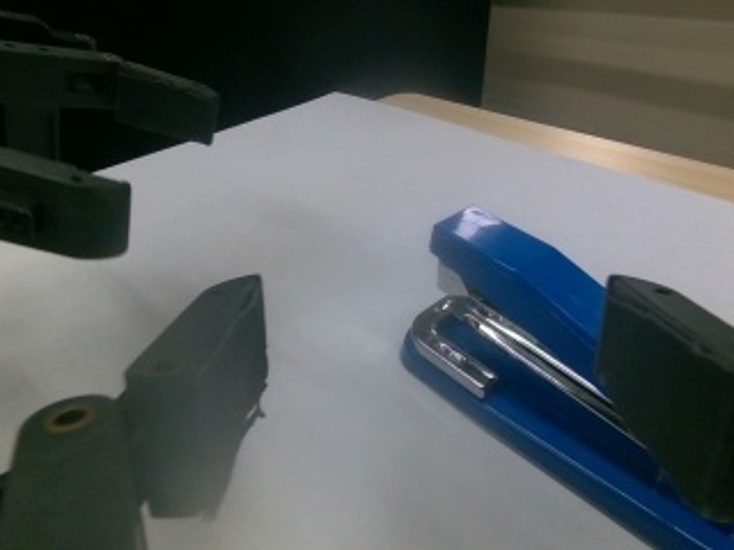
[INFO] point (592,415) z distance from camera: 0.158 m
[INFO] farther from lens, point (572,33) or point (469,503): Point (572,33)
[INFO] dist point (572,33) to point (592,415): 1.431 m
